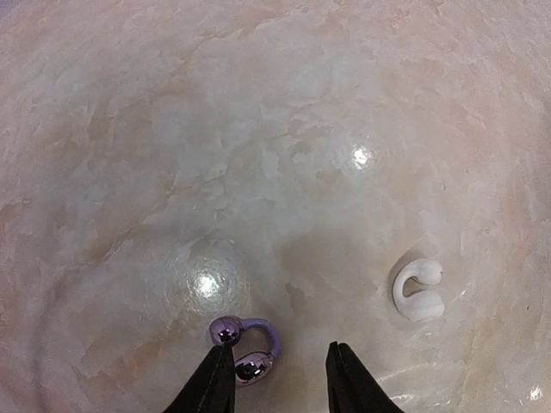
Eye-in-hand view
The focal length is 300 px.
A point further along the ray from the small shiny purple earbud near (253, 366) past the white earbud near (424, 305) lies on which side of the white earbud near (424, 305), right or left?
right
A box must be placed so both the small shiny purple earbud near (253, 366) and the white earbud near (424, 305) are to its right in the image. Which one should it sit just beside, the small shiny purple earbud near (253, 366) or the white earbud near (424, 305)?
the small shiny purple earbud
